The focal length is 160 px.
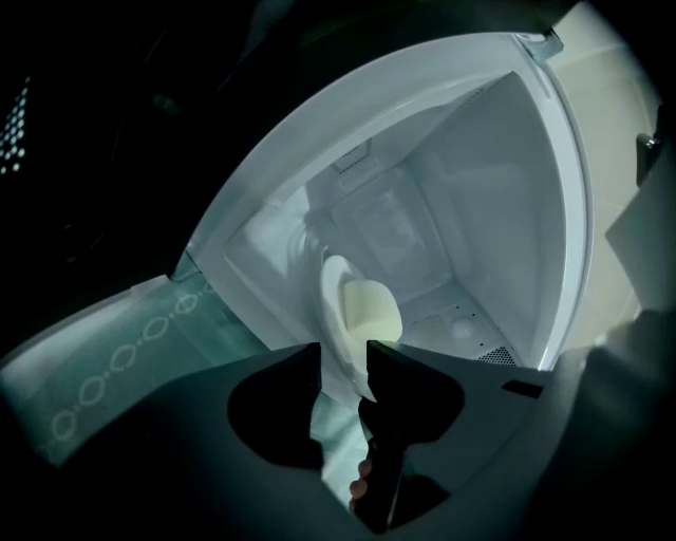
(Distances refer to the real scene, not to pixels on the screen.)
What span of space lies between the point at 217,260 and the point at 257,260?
24 millimetres

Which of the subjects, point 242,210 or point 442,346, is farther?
point 442,346

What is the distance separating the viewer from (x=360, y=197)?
0.942ft

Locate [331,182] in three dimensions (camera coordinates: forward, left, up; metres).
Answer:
(0.224, 0.013, 0.129)

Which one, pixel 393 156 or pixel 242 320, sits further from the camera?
pixel 393 156

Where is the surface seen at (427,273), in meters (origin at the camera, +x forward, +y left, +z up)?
(0.338, -0.200, -0.013)

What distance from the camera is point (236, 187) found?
56 millimetres

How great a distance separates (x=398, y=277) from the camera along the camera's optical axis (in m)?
0.356

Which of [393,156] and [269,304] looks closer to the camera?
[269,304]

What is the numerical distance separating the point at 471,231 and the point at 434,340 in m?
0.185

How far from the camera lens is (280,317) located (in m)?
0.095

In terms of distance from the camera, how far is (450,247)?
0.911 feet

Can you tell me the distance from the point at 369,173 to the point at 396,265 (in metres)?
0.200

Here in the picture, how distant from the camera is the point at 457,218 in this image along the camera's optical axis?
0.693 ft

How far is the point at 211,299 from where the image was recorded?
9.7 centimetres

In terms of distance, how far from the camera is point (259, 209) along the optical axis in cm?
7.0

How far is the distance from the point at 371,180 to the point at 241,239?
10.22 inches
